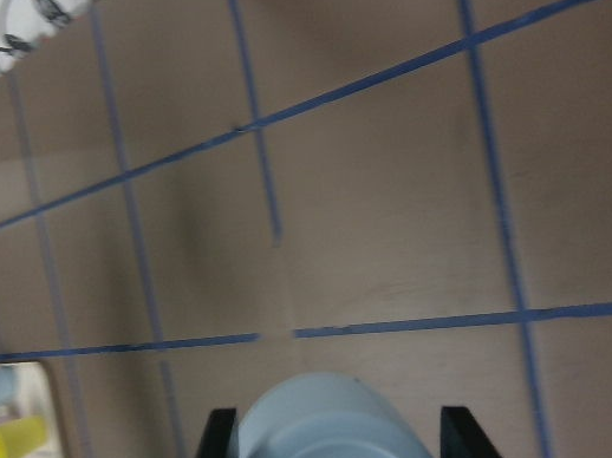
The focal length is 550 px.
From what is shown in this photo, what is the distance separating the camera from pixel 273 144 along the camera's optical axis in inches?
23.78

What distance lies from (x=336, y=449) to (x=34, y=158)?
884mm

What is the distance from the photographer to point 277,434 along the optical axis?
0.463 ft

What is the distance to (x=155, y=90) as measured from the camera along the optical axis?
27.60 inches

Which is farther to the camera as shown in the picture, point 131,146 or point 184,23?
point 131,146

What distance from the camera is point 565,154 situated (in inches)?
17.30

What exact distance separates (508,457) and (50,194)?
744mm

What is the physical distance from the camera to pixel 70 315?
87.8 cm

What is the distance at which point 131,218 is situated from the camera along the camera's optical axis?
29.98 inches

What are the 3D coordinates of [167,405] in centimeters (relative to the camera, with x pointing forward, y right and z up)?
(76.8, -19.6, -24.9)

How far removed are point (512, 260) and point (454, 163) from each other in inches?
3.86

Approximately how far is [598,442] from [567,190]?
0.209 metres

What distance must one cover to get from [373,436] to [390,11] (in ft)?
1.488

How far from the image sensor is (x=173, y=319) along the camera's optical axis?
0.736 metres

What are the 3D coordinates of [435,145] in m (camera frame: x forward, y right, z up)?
(0.500, 0.117, 0.075)

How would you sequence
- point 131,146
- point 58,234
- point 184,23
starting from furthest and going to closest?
point 58,234, point 131,146, point 184,23

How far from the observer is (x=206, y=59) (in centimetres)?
64.5

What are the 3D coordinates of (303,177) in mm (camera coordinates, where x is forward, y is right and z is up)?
(588, -3, 55)

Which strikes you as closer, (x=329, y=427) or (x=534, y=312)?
(x=329, y=427)

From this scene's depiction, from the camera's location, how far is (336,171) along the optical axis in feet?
1.845

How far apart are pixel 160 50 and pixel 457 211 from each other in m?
0.425

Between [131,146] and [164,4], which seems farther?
[131,146]

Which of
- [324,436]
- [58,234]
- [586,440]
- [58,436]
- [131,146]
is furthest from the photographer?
[58,436]
